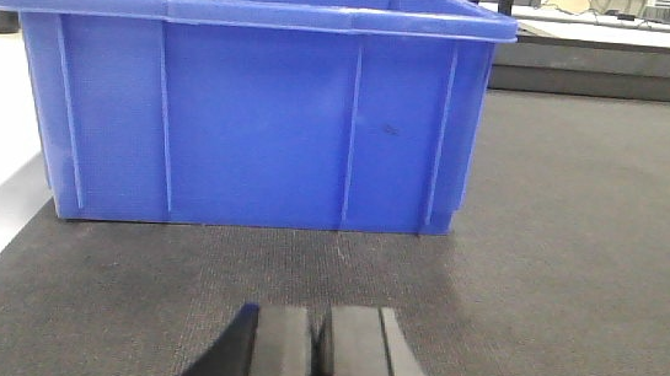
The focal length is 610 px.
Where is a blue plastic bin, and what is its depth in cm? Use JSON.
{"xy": [257, 121], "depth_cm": 43.9}
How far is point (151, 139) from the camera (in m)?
0.438
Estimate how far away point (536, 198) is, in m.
0.595
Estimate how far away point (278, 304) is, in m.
0.385
